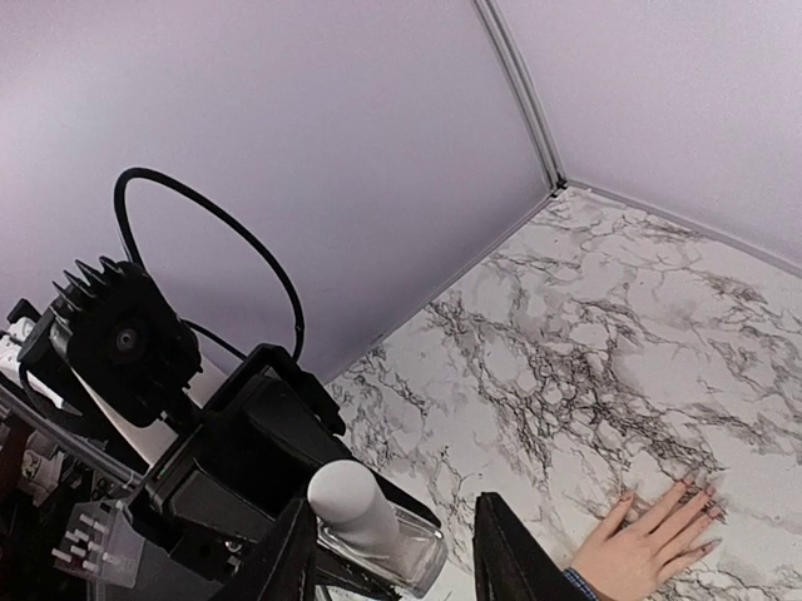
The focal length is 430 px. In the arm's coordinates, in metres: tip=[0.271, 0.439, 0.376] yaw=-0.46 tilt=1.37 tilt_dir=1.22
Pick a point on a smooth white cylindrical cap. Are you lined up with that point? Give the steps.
Smooth white cylindrical cap: pixel (346, 497)
Where the gripper would land if lowered vertically: (395, 516)
Error right in the image ≈ -0.004 m
Error up in the image ≈ 0.000 m
Image right, in the arm's axes = (cos(yaw), sin(yaw)) = (cos(-0.46), sin(-0.46)) = (0.896, -0.444)
Image up, in the arm's axes = (-sin(yaw), cos(yaw)) = (0.444, 0.896)
Move = error right · image right + error up · image up = -0.004 · (0.896, -0.444) + 0.000 · (0.444, 0.896) = (-0.004, 0.002) m
New position = tip + move = (0.271, 0.439) + (-0.004, 0.002) = (0.267, 0.441) m
Distance to move = √((-0.004)² + 0.002²) = 0.004 m
Lined up (within 0.02 m)? 0.004 < 0.02, so yes
